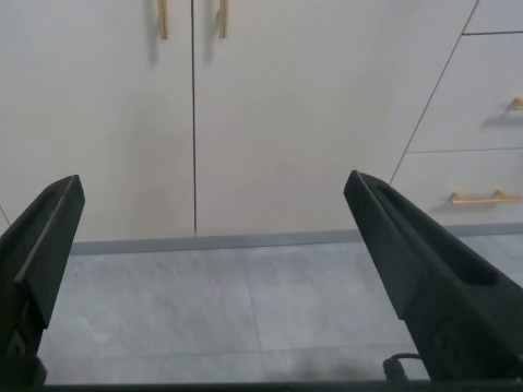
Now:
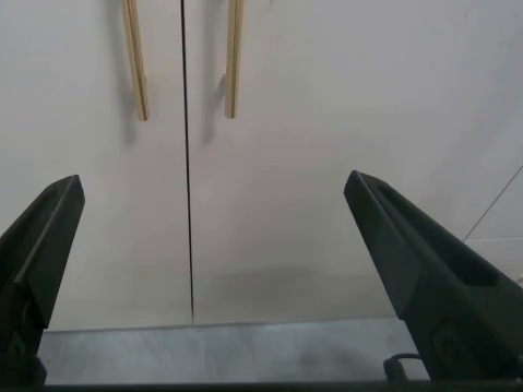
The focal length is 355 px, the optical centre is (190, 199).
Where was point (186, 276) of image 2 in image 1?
[190, 182]
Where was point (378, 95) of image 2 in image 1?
[321, 24]
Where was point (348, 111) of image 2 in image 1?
[302, 37]
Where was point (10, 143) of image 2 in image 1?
[74, 56]
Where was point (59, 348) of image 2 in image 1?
[83, 267]
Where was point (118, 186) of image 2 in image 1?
[144, 94]
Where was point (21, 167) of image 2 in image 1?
[79, 76]
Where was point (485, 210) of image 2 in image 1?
[413, 126]
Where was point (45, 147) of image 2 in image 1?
[97, 60]
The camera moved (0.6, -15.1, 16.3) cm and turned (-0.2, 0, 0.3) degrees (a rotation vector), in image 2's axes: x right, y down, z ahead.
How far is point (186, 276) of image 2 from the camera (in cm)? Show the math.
Match in image 1: (190, 182)
Lens distortion: small
Without the rotation = (190, 182) rotated by (0.2, 0, -0.3) degrees = (190, 181)
Shift in y = 181 - 276 = -95 px
Pixels from centre = 181 - 199 = -18 px
Depth = (focal length × move down - pixels from centre × move ahead) / shift = (355 × (-15.1) - (-18) × 16.3) / (-95) = (-5360.5 - (-293.4)) / (-95) = -5067.1 / (-95) = 53.3 cm
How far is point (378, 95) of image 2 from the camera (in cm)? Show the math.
Match in image 1: (321, 24)
Lens distortion: small
Without the rotation = (321, 24) rotated by (0.2, 0, -0.3) degrees = (320, 22)
Shift in y = 22 - 95 = -73 px
Pixels from centre = 22 - 199 = -177 px
Depth = (focal length × move down - pixels from centre × move ahead) / shift = (355 × (-15.1) - (-177) × 16.3) / (-73) = (-5360.5 - (-2885.1)) / (-73) = -2475.4 / (-73) = 33.9 cm
